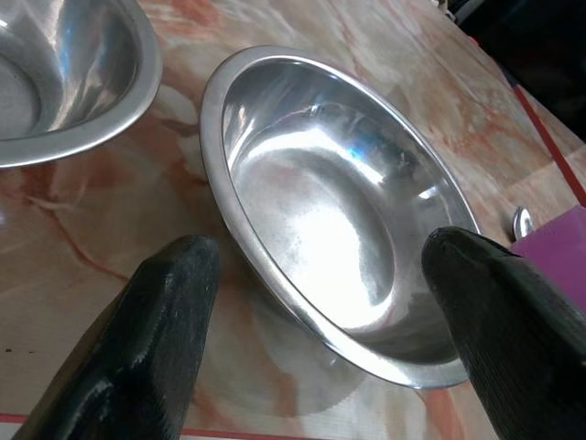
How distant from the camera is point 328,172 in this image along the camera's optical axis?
215 mm

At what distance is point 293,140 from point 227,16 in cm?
12.6

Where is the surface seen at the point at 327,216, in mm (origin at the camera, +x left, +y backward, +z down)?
(-16, -202, -3)

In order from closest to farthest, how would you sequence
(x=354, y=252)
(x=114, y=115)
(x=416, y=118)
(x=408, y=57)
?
(x=114, y=115), (x=354, y=252), (x=416, y=118), (x=408, y=57)

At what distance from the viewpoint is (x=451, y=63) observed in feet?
1.961

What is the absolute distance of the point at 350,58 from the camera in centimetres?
35.9

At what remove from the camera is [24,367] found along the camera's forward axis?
10.3 centimetres

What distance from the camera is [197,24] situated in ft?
0.764

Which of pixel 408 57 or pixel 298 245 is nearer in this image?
pixel 298 245

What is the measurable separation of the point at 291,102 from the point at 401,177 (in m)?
0.080

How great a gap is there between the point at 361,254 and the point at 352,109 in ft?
0.266

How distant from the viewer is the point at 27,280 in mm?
114

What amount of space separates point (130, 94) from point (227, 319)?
86 mm

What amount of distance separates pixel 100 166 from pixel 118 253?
37mm

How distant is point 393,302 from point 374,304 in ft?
0.042

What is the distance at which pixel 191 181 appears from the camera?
0.165 metres

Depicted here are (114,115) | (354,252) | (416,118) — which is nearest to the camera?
(114,115)

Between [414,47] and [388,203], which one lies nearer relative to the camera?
[388,203]

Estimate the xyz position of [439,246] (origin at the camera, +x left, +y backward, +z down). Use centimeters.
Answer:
(-3.7, -9.6, 0.6)

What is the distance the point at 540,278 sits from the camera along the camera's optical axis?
0.069m

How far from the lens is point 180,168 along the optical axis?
16.5 centimetres

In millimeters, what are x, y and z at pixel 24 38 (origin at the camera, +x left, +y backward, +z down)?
(99, -133, -67)

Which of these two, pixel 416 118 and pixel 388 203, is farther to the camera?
pixel 416 118
